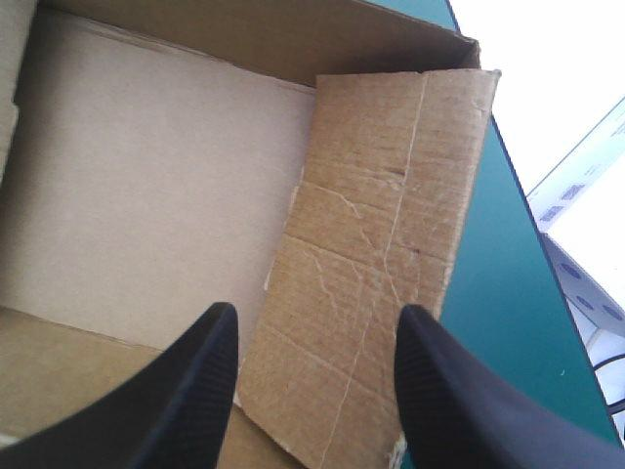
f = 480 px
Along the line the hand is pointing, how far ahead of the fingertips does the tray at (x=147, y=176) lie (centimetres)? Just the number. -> 17.7
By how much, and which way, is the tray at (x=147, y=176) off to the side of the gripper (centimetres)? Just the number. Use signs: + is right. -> -10.0
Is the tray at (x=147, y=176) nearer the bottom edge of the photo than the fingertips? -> no
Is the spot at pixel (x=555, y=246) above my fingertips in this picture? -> yes
